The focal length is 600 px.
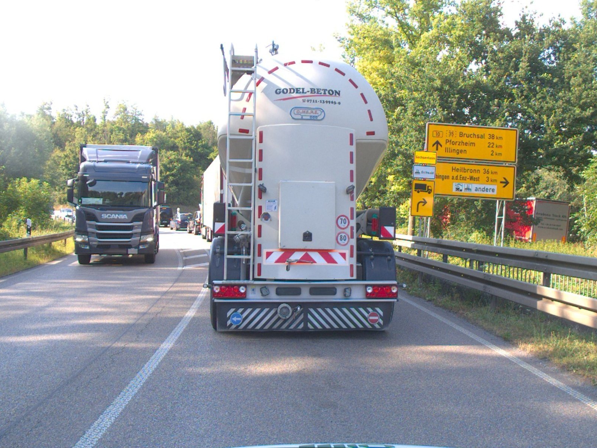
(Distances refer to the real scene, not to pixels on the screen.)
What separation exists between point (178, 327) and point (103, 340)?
1.17 meters

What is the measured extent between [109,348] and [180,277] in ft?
28.1

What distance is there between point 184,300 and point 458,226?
61.9 feet

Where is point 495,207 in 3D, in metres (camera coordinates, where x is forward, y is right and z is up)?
(23.42, 7.74, 0.61)

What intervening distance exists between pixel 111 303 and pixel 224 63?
16.5ft

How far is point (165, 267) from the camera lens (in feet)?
60.5

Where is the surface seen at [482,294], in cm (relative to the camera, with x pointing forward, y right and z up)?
(1069, 328, -119)

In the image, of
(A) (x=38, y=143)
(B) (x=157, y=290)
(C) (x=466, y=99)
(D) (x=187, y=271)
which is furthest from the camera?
(A) (x=38, y=143)

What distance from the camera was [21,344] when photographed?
740 centimetres

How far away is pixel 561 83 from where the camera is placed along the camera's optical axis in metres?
25.1

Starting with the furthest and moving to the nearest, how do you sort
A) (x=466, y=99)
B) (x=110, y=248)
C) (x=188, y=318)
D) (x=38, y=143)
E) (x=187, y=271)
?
(x=38, y=143) > (x=466, y=99) > (x=110, y=248) > (x=187, y=271) > (x=188, y=318)

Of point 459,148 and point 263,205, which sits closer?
point 263,205

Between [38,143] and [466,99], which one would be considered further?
[38,143]

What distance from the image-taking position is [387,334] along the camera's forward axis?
8.26 metres

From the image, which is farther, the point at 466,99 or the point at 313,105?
the point at 466,99

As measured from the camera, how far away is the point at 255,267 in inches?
309

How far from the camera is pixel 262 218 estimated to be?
7900 millimetres

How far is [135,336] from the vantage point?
7845mm

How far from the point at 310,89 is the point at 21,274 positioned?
1165 centimetres

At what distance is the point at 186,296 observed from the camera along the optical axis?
38.7 ft

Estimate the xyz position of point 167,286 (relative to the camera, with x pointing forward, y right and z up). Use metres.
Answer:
(13.52, -2.92, -1.33)

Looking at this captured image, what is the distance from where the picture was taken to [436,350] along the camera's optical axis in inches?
287

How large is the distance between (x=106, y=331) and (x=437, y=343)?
4379 millimetres
